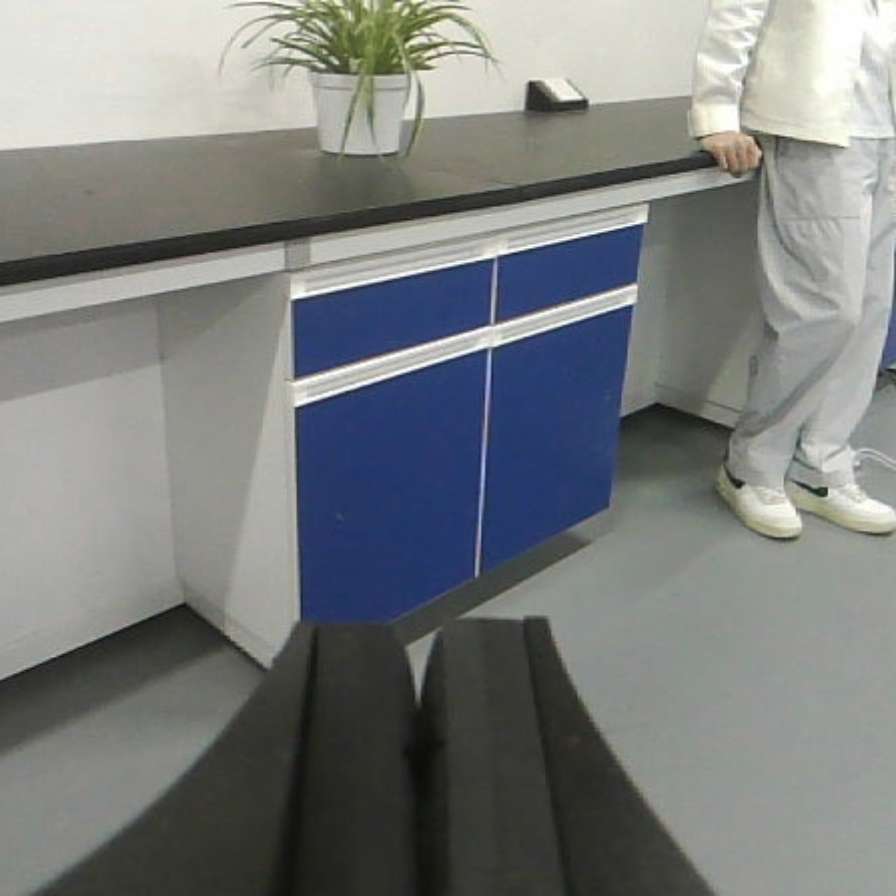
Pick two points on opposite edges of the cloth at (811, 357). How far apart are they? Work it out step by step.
Real span ≈ 72.5 cm
Edges: (798, 479), (835, 146)
Apparent span = √((835 − 798)² + (479 − 146)²) = 335 px
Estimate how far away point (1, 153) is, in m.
1.579
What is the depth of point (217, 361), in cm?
144.4
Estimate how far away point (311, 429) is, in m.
1.370
